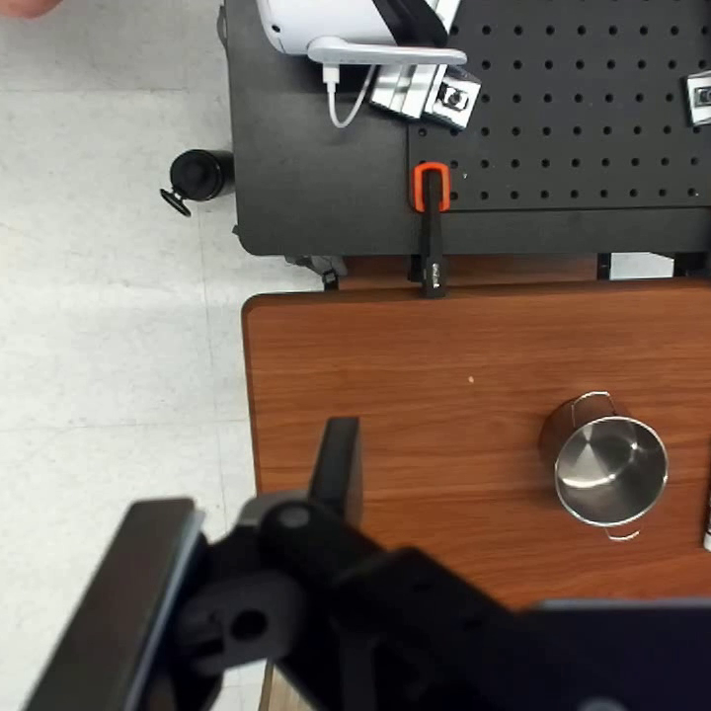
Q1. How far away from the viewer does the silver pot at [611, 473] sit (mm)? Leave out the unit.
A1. 667

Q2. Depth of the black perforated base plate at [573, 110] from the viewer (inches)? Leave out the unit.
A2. 23.7

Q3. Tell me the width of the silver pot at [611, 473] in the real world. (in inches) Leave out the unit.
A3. 4.6

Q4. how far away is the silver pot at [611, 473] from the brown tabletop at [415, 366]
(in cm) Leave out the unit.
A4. 20.7

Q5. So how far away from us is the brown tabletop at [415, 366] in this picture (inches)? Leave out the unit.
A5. 25.2

